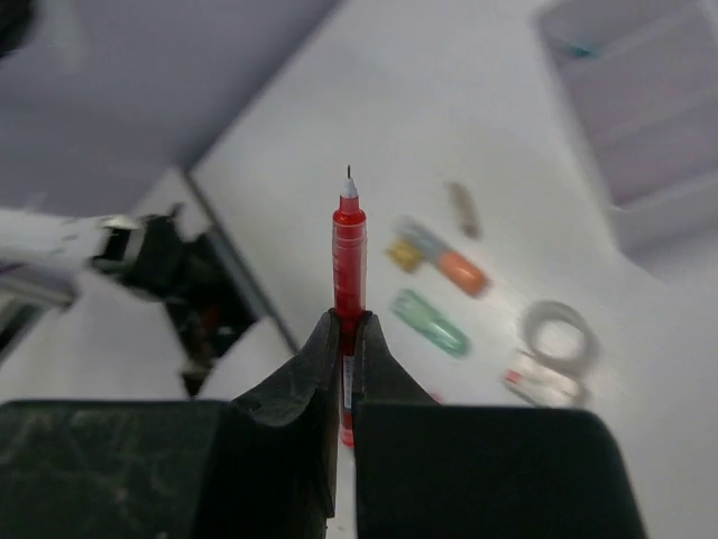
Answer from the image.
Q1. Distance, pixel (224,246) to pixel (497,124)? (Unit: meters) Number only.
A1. 0.38

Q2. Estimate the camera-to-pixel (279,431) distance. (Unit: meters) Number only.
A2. 0.04

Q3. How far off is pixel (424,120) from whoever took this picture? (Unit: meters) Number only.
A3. 0.51

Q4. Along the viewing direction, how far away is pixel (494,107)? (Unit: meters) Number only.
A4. 0.47

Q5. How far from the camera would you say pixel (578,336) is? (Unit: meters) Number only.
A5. 0.34

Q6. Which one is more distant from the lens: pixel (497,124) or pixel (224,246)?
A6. pixel (224,246)

